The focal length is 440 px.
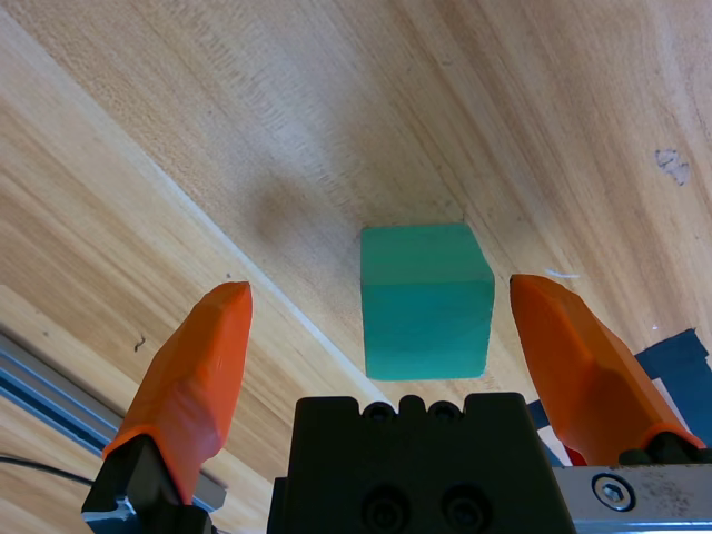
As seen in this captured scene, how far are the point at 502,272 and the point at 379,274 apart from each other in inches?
2.50

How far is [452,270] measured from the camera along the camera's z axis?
135mm

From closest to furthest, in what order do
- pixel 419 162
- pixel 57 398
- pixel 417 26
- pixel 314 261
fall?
pixel 417 26 < pixel 419 162 < pixel 314 261 < pixel 57 398

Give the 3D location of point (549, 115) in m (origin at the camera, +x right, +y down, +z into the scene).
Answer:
(0.064, -0.051, 0.144)

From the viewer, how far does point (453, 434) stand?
73 mm

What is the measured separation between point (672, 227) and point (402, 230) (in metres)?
0.102

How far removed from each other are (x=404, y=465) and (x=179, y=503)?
4.8 centimetres

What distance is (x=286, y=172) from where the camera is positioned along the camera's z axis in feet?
0.511

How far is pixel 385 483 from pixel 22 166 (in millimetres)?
169

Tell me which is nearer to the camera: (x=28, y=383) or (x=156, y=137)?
(x=156, y=137)

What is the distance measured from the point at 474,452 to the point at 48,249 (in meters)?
0.179

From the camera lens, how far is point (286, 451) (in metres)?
0.232

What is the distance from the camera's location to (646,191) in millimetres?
156

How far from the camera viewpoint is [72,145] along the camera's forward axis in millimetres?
152

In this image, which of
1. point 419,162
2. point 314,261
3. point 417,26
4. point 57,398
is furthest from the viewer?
point 57,398

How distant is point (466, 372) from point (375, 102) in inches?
3.72

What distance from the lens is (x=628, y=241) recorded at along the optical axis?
166 millimetres

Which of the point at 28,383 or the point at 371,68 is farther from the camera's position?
the point at 28,383

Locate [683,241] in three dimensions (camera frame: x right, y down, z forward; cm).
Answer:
(12.6, -1.1, 16.6)

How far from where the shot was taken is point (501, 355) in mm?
196

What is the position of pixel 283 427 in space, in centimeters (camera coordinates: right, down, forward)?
(-3.7, 8.0, 22.3)

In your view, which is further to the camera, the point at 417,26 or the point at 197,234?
the point at 197,234

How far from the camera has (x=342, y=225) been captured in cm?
16.6
